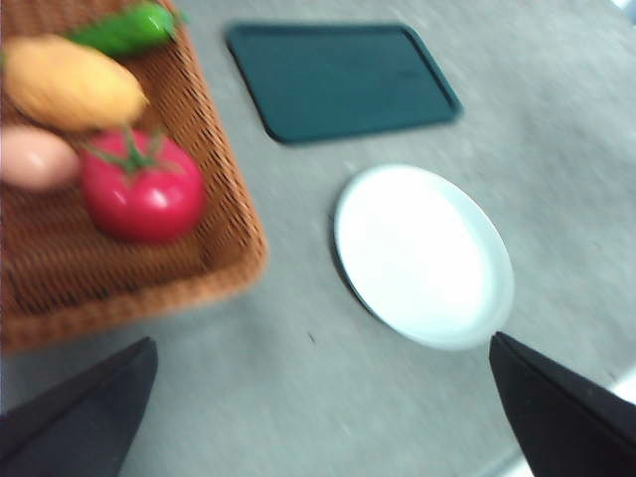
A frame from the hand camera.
With the picture turned half a revolution, where would the tomato @ column 141, row 188 lie relative to the gripper, right or left?

right

The basket @ column 215, row 249 should sit in the middle of the final image. Trimming is not allowed, only adding canvas: which side, left or right?

left

If the camera image were accidentally flipped horizontally once, which side of the gripper would the orange fruit @ column 72, row 84 be on, left or right?

right

If the photo were a map with north at the top, would the orange fruit @ column 72, row 84 be north of the tomato @ column 141, row 188?

yes

